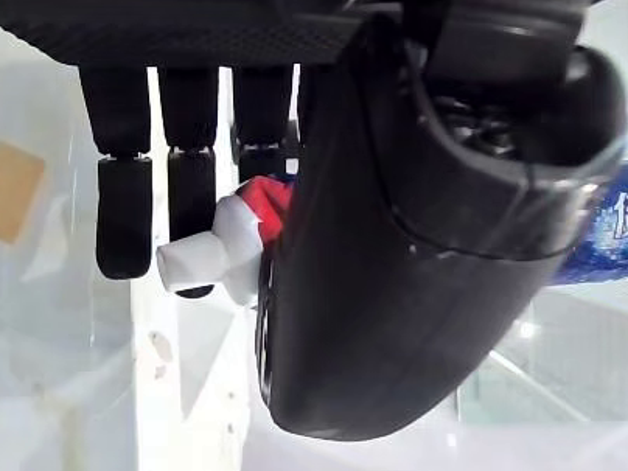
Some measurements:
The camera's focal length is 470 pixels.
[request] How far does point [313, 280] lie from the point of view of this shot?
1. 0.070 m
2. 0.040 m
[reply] 1
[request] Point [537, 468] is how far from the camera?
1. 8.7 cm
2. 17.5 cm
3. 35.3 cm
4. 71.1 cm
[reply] 4
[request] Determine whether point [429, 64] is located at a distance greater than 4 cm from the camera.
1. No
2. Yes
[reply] 2
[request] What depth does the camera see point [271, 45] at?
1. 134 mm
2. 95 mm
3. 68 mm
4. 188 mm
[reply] 3
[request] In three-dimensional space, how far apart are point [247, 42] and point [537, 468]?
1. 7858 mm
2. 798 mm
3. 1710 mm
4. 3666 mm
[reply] 2
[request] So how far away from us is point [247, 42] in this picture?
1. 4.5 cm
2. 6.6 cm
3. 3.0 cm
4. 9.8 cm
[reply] 2
